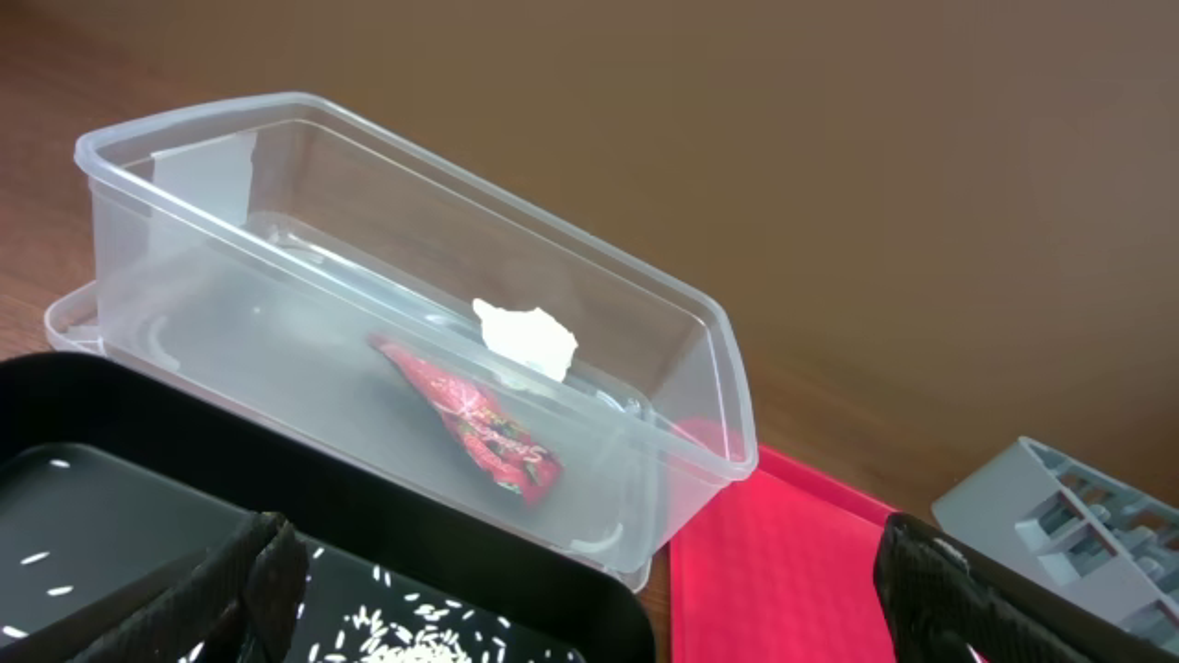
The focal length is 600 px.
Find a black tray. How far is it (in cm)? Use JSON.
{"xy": [144, 468], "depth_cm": 24.4}
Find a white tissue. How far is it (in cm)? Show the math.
Position in the image: (525, 337)
Edge pixels: (474, 310), (572, 356)
Apparent size = sqrt((572 - 474)**2 + (356 - 310)**2) = 108 px
Real size ~ 7.0 cm
Depth = focal length * real size / apparent size = 600 * 7.0 / 108 = 38.9 cm
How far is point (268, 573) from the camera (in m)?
0.085
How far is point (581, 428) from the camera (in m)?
0.259
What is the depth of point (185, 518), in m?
0.236
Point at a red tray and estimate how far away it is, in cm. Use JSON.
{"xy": [776, 549], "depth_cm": 39.5}
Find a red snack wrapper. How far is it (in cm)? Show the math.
Position in the image: (518, 461)
Edge pixels: (394, 343), (548, 491)
Apparent size = sqrt((548 - 394)**2 + (491 - 343)**2) = 214 px
Real size ~ 10.0 cm
Depth = focal length * real size / apparent size = 600 * 10.0 / 214 = 28.0 cm
